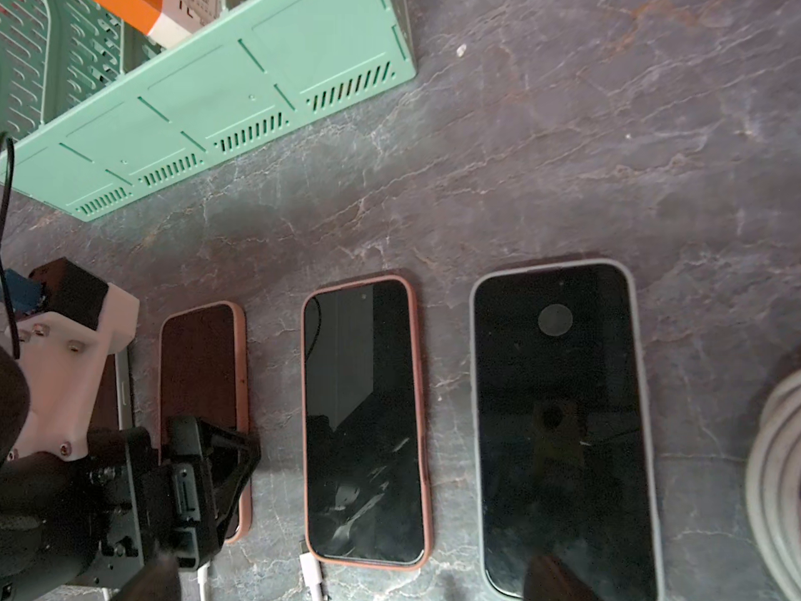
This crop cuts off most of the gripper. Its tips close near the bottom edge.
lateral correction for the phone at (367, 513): Right: 11 mm
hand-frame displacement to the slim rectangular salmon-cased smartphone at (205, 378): Left: 102 mm, then down: 66 mm, then forward: 196 mm
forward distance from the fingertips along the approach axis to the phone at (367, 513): 109 mm
